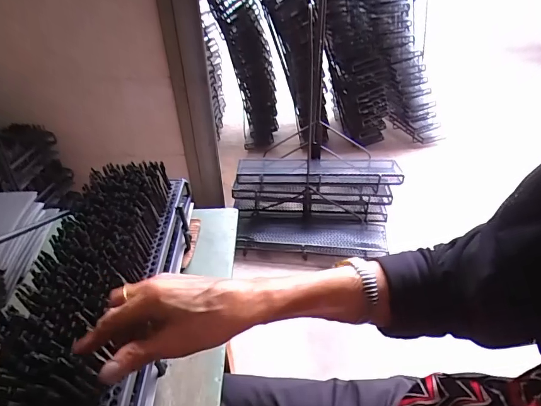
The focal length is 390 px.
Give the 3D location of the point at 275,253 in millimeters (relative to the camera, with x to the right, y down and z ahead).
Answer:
(18, 192, 1467)

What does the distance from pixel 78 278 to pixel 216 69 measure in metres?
2.518

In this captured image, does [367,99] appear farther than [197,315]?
Yes

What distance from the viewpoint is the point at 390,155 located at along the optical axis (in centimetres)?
233.2

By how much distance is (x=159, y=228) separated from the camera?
1.825 feet

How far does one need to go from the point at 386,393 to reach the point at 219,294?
0.961ft

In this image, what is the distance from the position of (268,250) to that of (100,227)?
3.308 feet

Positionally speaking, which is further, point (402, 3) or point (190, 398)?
point (402, 3)

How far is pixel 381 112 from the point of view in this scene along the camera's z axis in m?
2.181

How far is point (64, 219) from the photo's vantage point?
1.726 ft

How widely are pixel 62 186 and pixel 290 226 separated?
87.3cm

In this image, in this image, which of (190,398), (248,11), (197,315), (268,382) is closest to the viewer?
(197,315)

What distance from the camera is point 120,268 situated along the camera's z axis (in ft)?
1.455

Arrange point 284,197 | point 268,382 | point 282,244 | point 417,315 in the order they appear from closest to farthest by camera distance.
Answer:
point 417,315
point 268,382
point 282,244
point 284,197

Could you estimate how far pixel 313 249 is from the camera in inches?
56.20

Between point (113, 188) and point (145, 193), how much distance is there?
0.055 metres

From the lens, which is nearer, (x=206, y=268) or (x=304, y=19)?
(x=206, y=268)

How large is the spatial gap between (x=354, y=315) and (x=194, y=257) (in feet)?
1.071

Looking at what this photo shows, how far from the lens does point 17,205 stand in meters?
0.646

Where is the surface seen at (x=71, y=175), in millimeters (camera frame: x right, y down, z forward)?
(-750, -103, 1461)

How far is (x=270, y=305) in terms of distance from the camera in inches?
12.63

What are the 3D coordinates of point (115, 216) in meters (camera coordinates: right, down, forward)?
(-0.206, 0.018, 0.513)

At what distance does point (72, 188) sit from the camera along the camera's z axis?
58.25 inches
